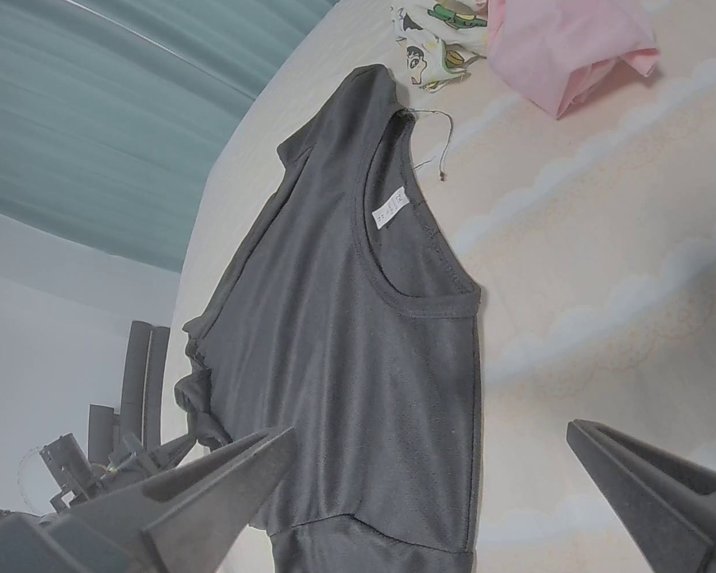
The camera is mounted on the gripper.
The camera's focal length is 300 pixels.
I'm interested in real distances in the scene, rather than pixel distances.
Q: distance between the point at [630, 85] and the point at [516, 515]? roughly 23.5 centimetres
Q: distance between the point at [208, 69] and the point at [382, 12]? roughly 124.1 centimetres
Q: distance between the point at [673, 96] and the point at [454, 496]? roughly 23.9 centimetres
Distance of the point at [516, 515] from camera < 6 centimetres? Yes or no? no
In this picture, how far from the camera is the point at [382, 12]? The camera is 40.6 centimetres from the point at [382, 12].
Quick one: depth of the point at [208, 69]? About 120.0 centimetres.
